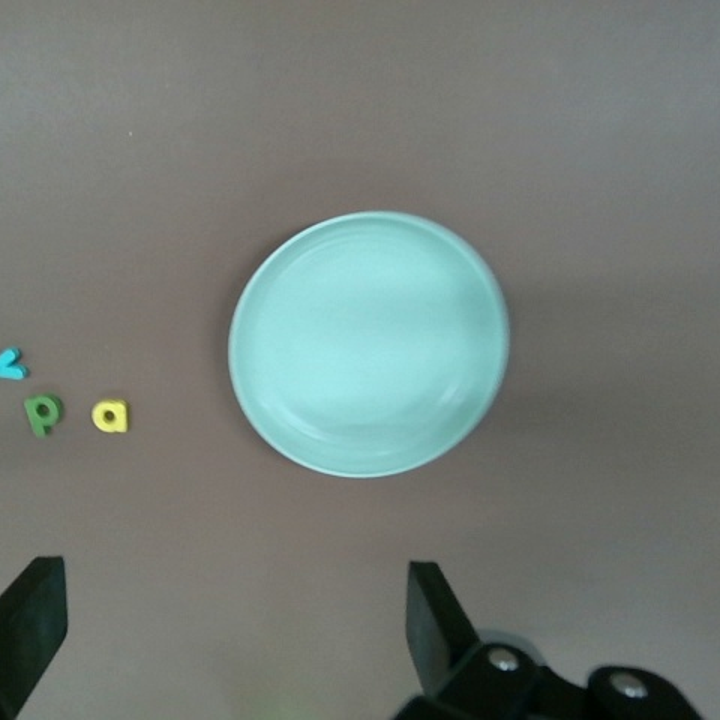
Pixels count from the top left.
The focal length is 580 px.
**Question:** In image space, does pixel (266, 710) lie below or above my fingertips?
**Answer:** below

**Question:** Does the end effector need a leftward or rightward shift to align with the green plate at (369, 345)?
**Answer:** right

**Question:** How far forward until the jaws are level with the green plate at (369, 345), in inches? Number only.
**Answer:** 11.0

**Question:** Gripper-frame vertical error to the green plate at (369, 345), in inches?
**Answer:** 1.6 up

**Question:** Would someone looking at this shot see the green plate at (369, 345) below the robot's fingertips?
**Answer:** no

